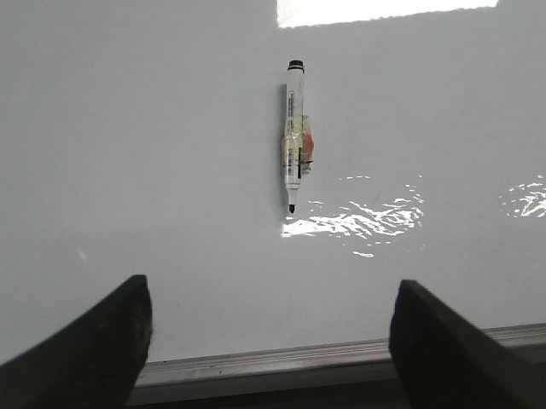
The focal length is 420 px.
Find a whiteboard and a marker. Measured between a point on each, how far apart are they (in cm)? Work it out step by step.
Whiteboard: at (142, 106), depth ≈ 39.3 cm
Marker: at (293, 144), depth ≈ 37.2 cm
Offset in the image plane ≈ 14.3 cm
Depth offset = 39.3 − 37.2 = 2.1 cm
Total distance = √(offset in the image plane² + depth offset²) = √(14.3² + 2.1²) = 14.5 cm
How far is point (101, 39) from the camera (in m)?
0.397
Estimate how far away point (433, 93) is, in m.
0.409
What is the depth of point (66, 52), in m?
0.394
